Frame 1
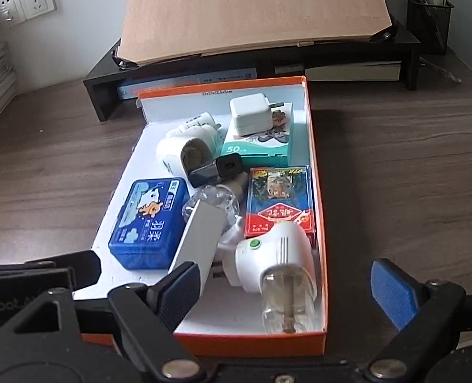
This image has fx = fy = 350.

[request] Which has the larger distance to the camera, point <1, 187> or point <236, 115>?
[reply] Point <1, 187> is the more distant one.
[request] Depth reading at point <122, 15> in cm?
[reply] Around 60.8 cm.
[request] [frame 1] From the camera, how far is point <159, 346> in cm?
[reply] 6.7 cm, roughly.
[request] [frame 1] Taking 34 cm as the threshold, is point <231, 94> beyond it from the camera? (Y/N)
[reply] Y.
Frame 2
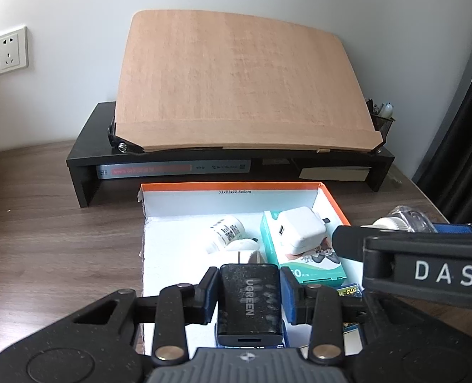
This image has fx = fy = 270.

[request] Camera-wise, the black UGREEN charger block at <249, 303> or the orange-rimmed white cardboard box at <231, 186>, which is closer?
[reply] It looks like the black UGREEN charger block is nearer.
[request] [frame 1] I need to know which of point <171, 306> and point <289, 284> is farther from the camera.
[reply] My answer is point <289, 284>.
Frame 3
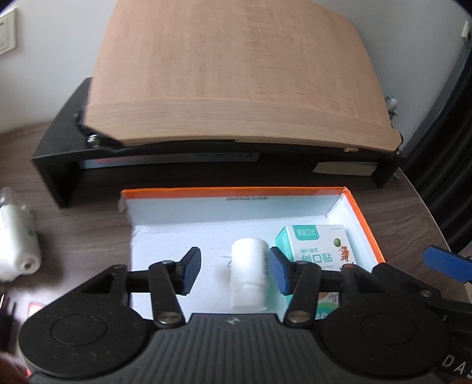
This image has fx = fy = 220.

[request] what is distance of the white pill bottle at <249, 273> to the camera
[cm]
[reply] It's about 14.6 cm away.
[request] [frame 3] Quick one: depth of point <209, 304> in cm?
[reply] Roughly 16.6 cm.
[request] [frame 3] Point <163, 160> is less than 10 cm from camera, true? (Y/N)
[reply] N.
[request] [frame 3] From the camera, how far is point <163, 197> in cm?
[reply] Looks like 17.6 cm.
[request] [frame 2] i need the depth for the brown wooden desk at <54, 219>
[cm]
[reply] Somewhere near 28.8 cm.
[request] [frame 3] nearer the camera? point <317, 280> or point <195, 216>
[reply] Point <317, 280> sits closer.
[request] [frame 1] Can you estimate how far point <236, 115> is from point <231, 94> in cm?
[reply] About 10.2 cm apart.
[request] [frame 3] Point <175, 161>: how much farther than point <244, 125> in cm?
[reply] Estimated 8.9 cm.
